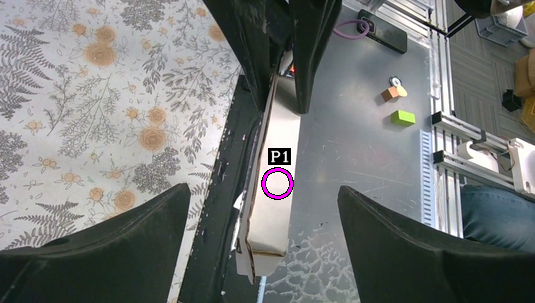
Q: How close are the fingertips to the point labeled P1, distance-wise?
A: Something like 0.3 inches.
